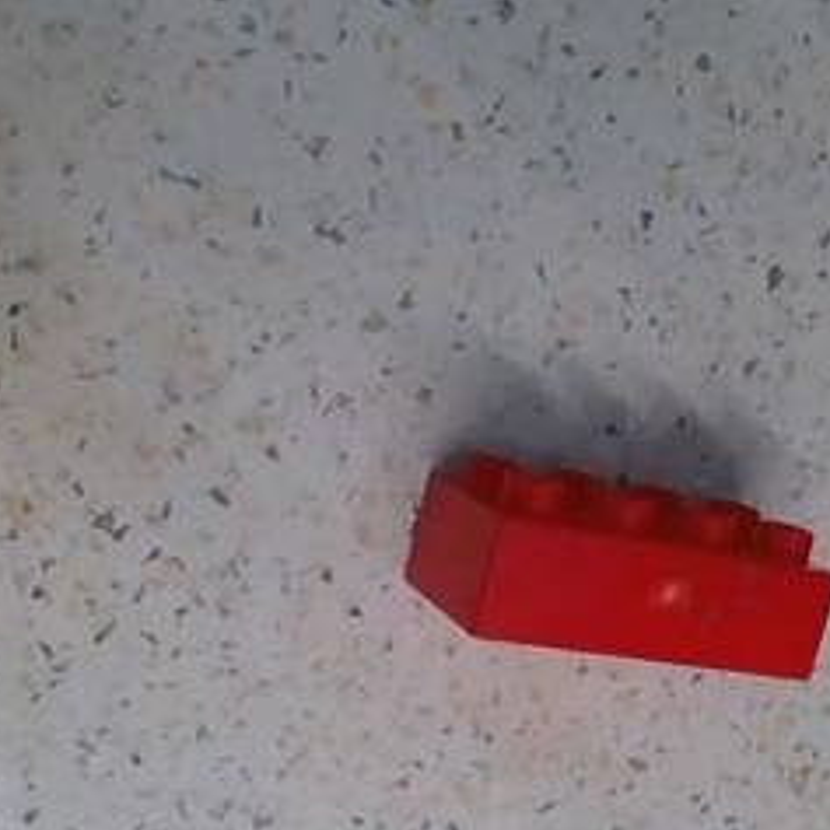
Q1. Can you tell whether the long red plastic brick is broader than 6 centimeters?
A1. no

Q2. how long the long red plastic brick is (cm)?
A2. 7 centimeters

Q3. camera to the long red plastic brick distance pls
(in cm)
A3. 21 centimeters

